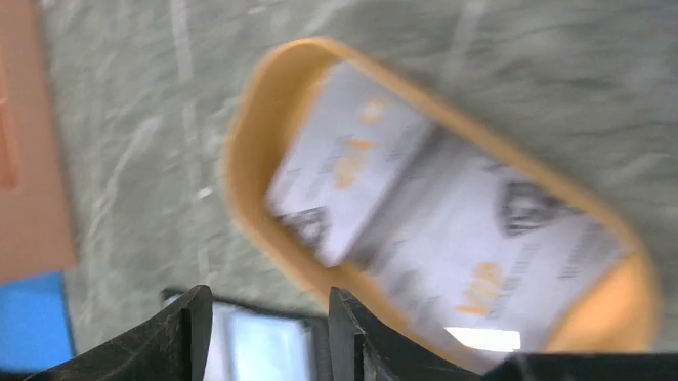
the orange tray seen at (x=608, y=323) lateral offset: 12.8 centimetres right
